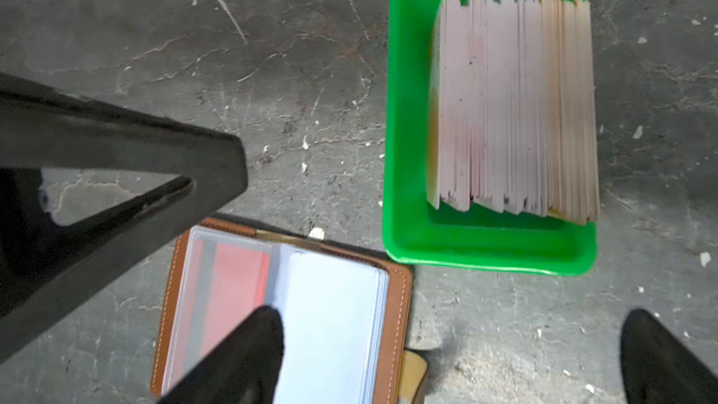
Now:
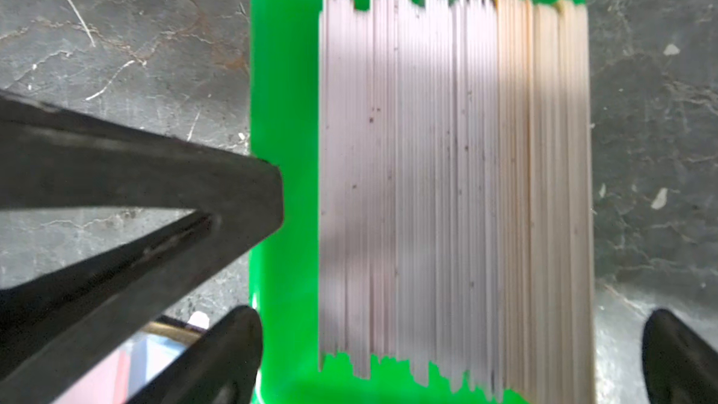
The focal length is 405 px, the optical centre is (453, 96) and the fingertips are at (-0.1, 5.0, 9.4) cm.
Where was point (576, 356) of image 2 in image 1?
[587, 185]
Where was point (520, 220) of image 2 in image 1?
[555, 112]
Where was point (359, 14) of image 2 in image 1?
[463, 7]
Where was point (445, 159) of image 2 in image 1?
[513, 82]
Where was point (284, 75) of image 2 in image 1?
[408, 47]
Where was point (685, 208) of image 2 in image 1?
[654, 137]
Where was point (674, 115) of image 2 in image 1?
[645, 80]
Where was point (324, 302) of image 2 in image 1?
[442, 166]
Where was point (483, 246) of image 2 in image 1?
[535, 127]
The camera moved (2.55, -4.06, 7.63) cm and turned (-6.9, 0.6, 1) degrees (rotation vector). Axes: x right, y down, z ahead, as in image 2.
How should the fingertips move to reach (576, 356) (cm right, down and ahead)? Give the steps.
Same point in image 1: (587, 185)
Lens distortion: small
With the camera's turn undone = (587, 185) rotated by (6.9, -0.6, -1) degrees = (581, 132)
Shift in y = 132 - 356 = -224 px
Pixels from centre = 132 - 96 = 36 px
Depth = (focal length · move down - pixels from centre · move ahead) / shift = (405 · (-4.06) - 36 · 7.63) / (-224) = (-1644.3 - 274.68) / (-224) = -1918.98 / (-224) = 8.6 cm
Right of the camera ≈ 2.6 cm
Down from the camera ≈ 5.2 cm
Offset = (right, down, depth) - fingertips = (2.6, 5.2, 8.6) - (-0.1, 5.0, 9.4) = (2.7, 0.2, -0.8) cm
Between the fingers? maybe
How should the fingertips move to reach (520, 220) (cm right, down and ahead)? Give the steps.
Same point in image 1: (555, 112)
Lens distortion: small
With the camera's turn undone = (555, 112) rotated by (6.9, -0.6, -1) degrees = (551, 61)
Shift in y = 61 - 220 = -159 px
Pixels from centre = 61 - 96 = -35 px
Depth = (focal length · move down - pixels from centre · move ahead) / shift = (405 · (-4.06) - (-35) · 7.63) / (-159) = (-1644.3 - (-267.05)) / (-159) = -1377.25 / (-159) = 8.7 cm
Right of the camera = (x - centre x) · depth / focal length = (520 - 453) · 8.7 / 405 = 1.4 cm
Down from the camera = (y - centre y) · depth / focal length = (220 - 96) · 8.7 / 405 = 2.7 cm
Offset = (right, down, depth) - fingertips = (1.4, 2.7, 8.7) - (-0.1, 5.0, 9.4) = (1.5, -2.3, -0.7) cm
Between the fingers? no
